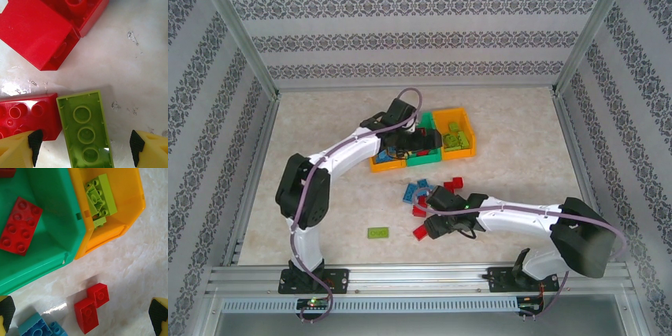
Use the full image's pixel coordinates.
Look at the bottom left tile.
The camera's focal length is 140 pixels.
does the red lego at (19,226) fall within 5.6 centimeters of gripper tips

no

